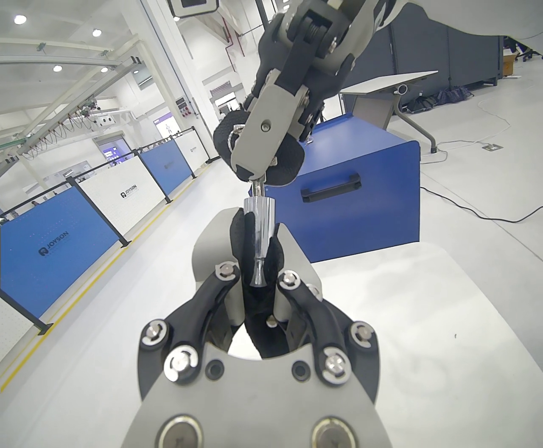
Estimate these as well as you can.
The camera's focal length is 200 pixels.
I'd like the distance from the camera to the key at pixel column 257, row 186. about 127 mm
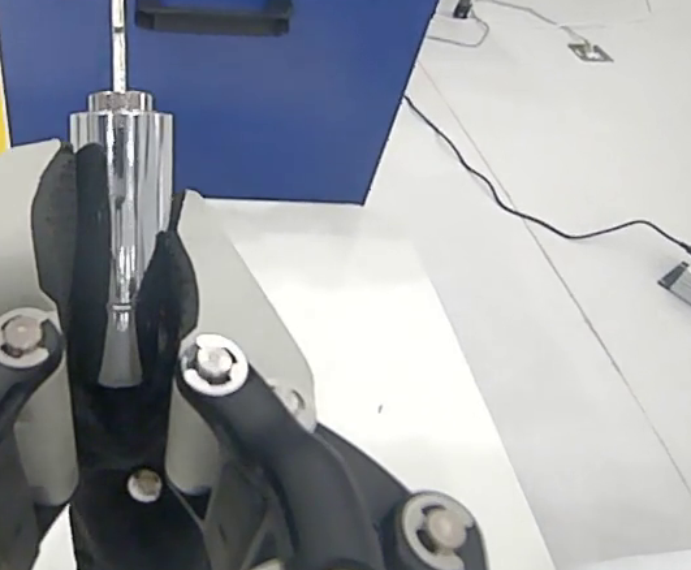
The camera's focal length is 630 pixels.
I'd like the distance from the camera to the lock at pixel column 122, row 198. about 116 mm
